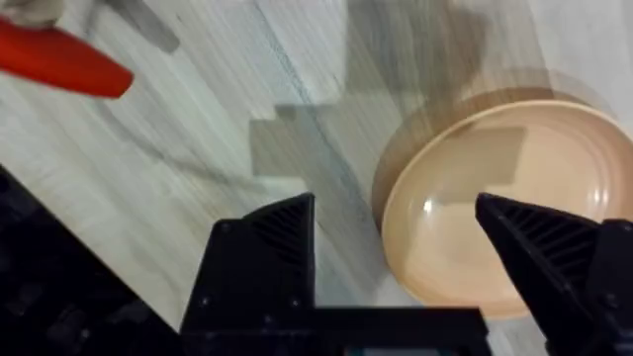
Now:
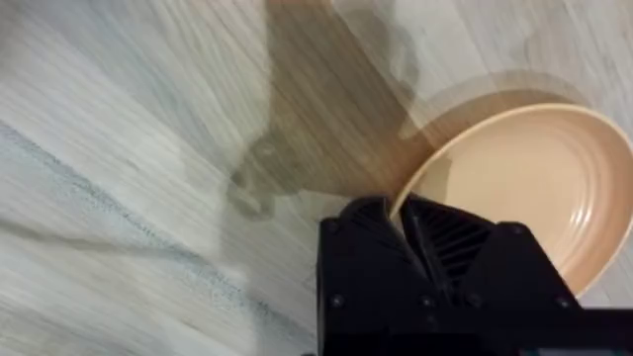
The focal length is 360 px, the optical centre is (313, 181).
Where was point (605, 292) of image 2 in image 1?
out of view
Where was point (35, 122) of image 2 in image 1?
[287, 32]
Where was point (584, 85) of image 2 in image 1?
out of view
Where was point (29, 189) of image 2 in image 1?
[262, 78]
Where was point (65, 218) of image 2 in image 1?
[275, 106]
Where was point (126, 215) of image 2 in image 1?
[313, 115]
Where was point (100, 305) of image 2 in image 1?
[267, 180]
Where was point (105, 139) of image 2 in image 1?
[324, 56]
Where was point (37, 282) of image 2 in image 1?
[235, 149]
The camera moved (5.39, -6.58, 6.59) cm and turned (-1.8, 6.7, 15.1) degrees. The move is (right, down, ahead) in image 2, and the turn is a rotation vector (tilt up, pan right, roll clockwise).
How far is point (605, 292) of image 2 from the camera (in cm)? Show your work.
Same point in image 1: out of view, so can't triangulate
Depth ~ 27.6 cm
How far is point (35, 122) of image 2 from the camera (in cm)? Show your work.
Same point in image 1: (287, 32)
Lens distortion: small
With the camera's turn undone = (287, 32) rotated by (1.8, -6.7, -15.1) degrees = (203, 33)
Parallax in x = 203 - 35 = 168 px
Pixels from centre = 203 - 313 = -110 px
Depth = (focal length * move right - pixels from centre * move ahead) / parallax = (360 * 5.39 - (-110) * 6.59) / 168 = (1940.4 - (-724.9)) / 168 = 2665.3 / 168 = 15.9 cm
